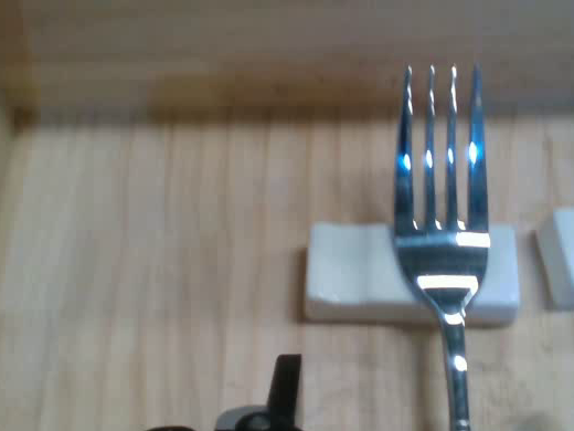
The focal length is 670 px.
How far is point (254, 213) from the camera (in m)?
0.26
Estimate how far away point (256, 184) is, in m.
0.27
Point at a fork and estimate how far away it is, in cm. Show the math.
Position in the image: (442, 259)
Endpoints: (404, 272), (484, 272)
Size in the image = 484 − 404 = 80 px
Physical size ≈ 2.6 cm
Distance = focal length × physical size / size in the image = 670 × 2.6 / 80 = 21.8 cm
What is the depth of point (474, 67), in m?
0.26
